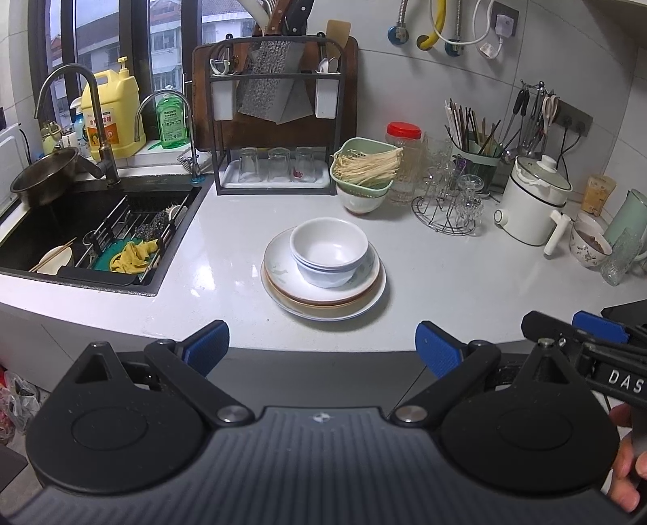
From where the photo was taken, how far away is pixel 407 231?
0.653m

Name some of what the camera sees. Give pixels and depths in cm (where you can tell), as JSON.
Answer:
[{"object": "filled bowl", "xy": [588, 244]}, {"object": "sink", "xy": [97, 234], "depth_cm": 61.4}, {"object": "knife rack", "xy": [279, 121], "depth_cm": 63.4}, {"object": "white pot", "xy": [534, 198], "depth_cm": 58.4}]

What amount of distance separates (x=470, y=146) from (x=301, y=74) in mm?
505

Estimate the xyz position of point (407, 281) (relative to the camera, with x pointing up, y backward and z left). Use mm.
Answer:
(-50, -538, -154)

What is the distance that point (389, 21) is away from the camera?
0.590 meters

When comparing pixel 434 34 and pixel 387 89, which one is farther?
pixel 387 89

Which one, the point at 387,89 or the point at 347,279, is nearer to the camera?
the point at 347,279

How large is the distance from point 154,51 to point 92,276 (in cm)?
77.5

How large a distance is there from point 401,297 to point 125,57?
0.991m

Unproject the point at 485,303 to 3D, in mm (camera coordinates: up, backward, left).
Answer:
(-92, -506, -304)

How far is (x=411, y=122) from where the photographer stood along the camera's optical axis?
2.548 ft

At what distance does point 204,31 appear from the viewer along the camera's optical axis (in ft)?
2.292

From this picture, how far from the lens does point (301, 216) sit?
668 mm

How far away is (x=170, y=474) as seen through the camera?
0.038 meters

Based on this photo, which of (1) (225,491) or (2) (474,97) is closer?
(1) (225,491)

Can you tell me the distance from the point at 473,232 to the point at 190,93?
816 millimetres

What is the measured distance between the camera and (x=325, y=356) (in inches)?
16.68

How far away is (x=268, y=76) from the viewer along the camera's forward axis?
21.23 inches
